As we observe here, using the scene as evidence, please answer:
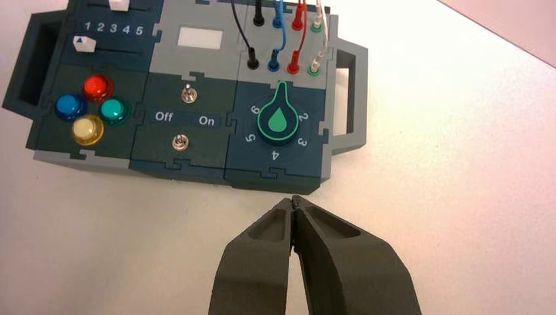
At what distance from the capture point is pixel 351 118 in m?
0.313

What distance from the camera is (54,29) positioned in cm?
32.2

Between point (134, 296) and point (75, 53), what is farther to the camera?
point (134, 296)

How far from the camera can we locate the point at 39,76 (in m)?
0.316

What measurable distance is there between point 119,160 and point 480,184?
1.492 feet

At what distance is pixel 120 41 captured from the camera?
1.030 feet

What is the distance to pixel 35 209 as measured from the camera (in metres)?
0.360

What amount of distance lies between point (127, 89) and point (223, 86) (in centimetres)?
10.5

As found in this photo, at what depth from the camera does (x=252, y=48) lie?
0.286 metres

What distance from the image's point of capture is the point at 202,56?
0.314 m

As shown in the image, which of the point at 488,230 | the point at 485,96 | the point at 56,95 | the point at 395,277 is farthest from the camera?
the point at 485,96

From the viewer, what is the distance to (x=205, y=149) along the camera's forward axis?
0.291 metres

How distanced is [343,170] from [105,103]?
0.294 m

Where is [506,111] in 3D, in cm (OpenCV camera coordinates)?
(33.5, -6.4, 40.3)

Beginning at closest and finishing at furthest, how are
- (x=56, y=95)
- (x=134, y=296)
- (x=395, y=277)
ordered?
1. (x=395, y=277)
2. (x=56, y=95)
3. (x=134, y=296)

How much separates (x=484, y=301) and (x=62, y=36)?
0.599 metres

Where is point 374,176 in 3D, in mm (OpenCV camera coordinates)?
(133, 28, 379)

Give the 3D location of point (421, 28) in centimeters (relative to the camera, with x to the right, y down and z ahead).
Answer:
(22.3, -19.7, 42.7)

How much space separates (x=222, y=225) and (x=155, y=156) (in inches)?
5.03

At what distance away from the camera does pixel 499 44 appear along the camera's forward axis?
425mm

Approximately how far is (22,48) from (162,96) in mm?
167

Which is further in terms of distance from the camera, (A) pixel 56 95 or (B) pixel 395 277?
(A) pixel 56 95
